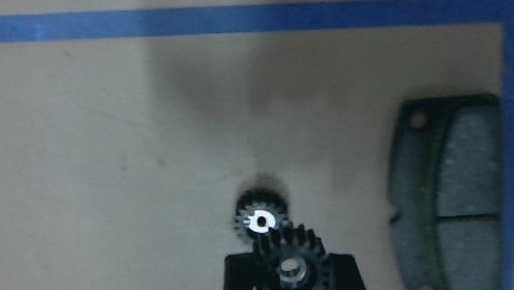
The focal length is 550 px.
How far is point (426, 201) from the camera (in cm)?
20.2
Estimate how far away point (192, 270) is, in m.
0.219
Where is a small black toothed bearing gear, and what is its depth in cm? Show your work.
Location: (289, 254)
Endpoints: (256, 271), (328, 264)
Apparent size = √((328 − 256)² + (271 − 264)²) = 72 px
Real size ≈ 1.9 cm
Distance = focal length × real size ÷ apparent size = 550 × 1.9 ÷ 72 = 14.5 cm
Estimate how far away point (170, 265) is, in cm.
21.9
